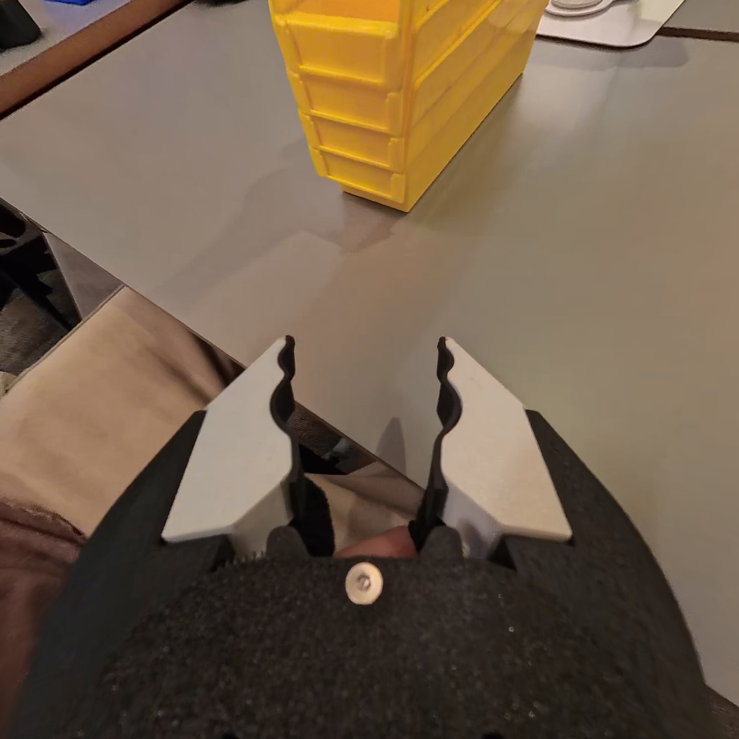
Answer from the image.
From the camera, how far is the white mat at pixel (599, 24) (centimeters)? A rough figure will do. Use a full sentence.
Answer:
From where the picture was taken, the white mat at pixel (599, 24) is about 38 centimeters away.
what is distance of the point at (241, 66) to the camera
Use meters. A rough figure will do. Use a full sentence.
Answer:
The distance between the lens and the point at (241, 66) is 0.47 meters.
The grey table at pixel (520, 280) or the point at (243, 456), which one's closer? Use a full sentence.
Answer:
From the camera's viewpoint, the closer of the point at (243, 456) and the grey table at pixel (520, 280) is the point at (243, 456).
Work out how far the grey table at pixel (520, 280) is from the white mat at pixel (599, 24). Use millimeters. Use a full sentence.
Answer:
The distance of the grey table at pixel (520, 280) from the white mat at pixel (599, 24) is about 409 millimeters.
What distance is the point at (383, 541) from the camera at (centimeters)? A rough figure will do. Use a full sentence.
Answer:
The camera sees the point at (383, 541) at a depth of 22 centimeters.
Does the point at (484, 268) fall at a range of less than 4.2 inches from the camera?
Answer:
no
